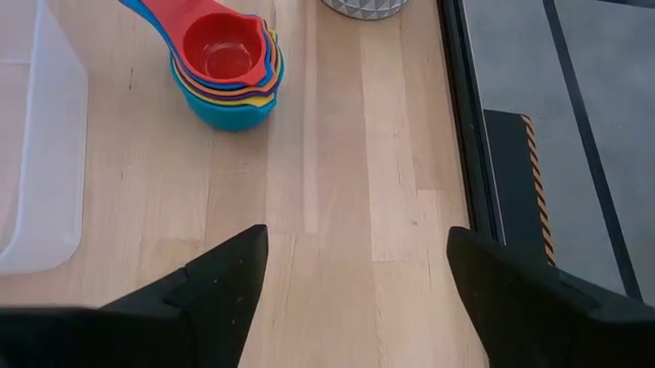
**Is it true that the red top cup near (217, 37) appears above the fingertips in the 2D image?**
Yes.

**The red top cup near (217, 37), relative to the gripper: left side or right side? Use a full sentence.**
The red top cup near (217, 37) lies to the gripper's left.

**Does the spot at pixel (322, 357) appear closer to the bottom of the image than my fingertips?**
Yes.

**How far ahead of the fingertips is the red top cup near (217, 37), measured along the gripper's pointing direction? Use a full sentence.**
Ignoring sideways offset, the red top cup near (217, 37) is ahead of the fingertips along the gripper's axis by 18.1 cm.

